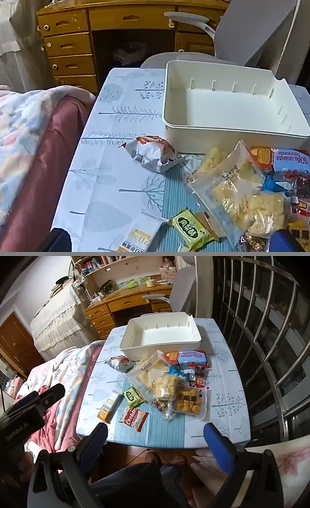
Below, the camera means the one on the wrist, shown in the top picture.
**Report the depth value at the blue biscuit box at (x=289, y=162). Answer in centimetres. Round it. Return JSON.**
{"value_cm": 43}

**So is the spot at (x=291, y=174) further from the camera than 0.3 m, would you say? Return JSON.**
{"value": true}

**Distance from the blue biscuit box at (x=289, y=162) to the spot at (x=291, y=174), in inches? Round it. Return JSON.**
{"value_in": 1}

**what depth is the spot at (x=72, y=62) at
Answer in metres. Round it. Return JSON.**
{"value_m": 1.47}

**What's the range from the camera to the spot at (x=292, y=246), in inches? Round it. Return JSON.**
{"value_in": 3}

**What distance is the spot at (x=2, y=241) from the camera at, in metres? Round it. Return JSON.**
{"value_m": 0.48}

